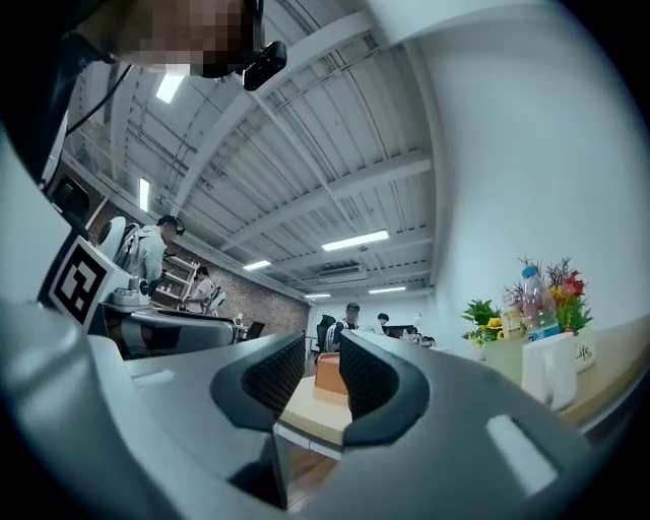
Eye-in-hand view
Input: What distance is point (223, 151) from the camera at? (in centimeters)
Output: Somewhere near 191.4 centimeters.
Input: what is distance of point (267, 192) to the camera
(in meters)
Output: Roughly 2.664 meters.
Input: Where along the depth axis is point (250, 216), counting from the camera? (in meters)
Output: Point (250, 216) sits about 3.300 meters away.
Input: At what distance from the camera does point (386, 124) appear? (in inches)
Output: 58.7 inches or so.
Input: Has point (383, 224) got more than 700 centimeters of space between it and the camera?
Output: no
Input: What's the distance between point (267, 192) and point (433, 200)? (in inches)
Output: My estimate is 122.7 inches.
